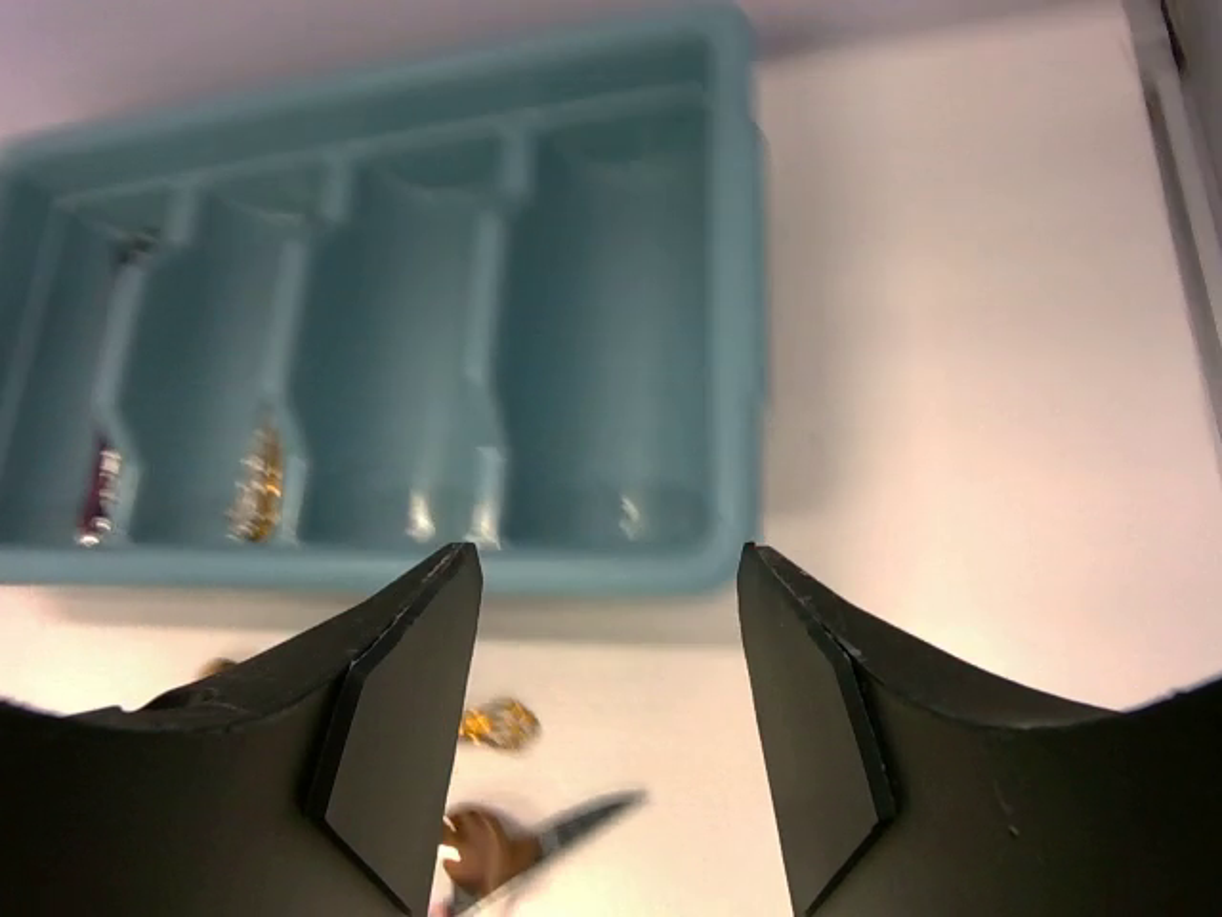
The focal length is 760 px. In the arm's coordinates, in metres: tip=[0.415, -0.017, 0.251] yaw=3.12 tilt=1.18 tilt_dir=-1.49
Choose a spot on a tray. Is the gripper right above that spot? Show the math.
Tray: pixel (417, 306)
Going straight down, the gripper lands at: (738, 641)
Error right in the picture ≈ -0.186 m
Error up in the picture ≈ 0.208 m
Picture right, in the arm's axes = (cos(yaw), sin(yaw)) = (cos(3.12), sin(3.12)) = (-1.000, 0.022)
Picture up, in the arm's axes = (-sin(yaw), cos(yaw)) = (-0.022, -1.000)
Move = error right × picture right + error up × picture up = -0.186 × (-1.000, 0.022) + 0.208 × (-0.022, -1.000) = (0.181, -0.212) m
Target = tip + move = (0.415, -0.017) + (0.181, -0.212) = (0.596, -0.229) m
Distance to move = √(0.181² + (-0.212)²) = 0.279 m
Lined up (within 0.02 m)? 0.279 ≥ 0.02, so no
